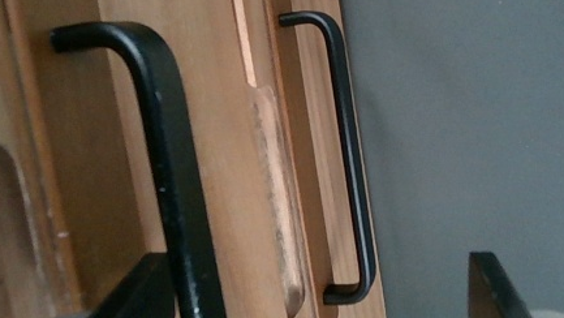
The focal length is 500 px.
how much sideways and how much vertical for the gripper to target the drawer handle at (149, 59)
43 mm to the left, 63 mm up
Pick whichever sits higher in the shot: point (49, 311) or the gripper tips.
the gripper tips
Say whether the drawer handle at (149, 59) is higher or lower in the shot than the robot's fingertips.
higher
